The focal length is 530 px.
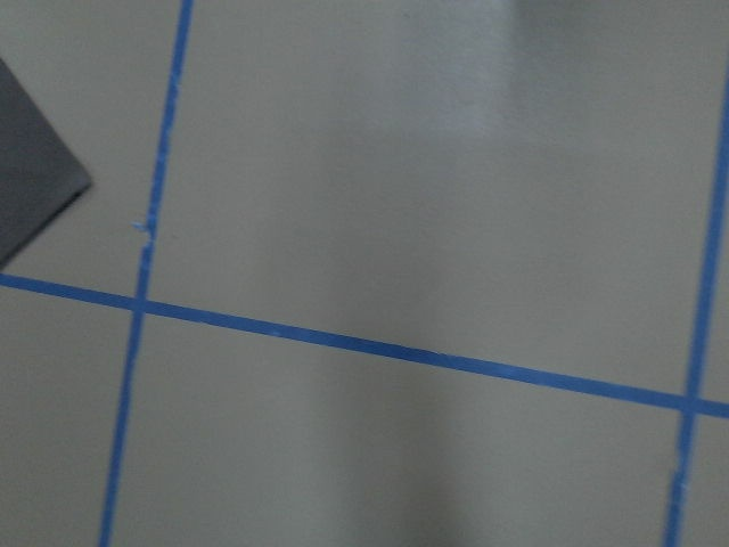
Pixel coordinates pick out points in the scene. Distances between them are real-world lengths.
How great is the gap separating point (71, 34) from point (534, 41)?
0.363 meters

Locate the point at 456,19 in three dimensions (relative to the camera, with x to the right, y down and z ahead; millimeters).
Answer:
(65, -182, 380)

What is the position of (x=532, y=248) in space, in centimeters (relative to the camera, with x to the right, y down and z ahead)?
(11.7, -1.6, 37.0)

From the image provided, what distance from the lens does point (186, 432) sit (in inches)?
15.84

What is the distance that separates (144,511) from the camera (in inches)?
15.96

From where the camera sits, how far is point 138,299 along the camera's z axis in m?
0.410

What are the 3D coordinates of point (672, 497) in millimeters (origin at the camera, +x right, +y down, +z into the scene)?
(207, 152, 354)

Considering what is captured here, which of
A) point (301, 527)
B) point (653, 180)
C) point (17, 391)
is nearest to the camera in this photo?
point (653, 180)

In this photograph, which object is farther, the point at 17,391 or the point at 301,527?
the point at 17,391

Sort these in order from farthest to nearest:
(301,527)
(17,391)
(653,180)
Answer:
(17,391), (301,527), (653,180)

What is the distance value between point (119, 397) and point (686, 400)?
16.23 inches

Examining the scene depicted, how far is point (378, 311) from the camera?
1.259ft

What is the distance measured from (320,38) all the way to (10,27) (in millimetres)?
264

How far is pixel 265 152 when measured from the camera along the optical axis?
1.307 feet

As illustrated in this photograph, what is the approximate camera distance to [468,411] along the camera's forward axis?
37.4 cm

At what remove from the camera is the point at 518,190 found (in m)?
0.372

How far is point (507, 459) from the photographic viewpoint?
0.369 metres

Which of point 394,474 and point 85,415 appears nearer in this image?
point 394,474

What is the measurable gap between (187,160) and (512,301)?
0.266 metres

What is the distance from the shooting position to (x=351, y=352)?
0.386 meters

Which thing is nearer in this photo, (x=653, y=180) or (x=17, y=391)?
(x=653, y=180)

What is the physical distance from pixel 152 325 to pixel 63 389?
9.1 centimetres

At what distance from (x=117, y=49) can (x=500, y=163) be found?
313 millimetres
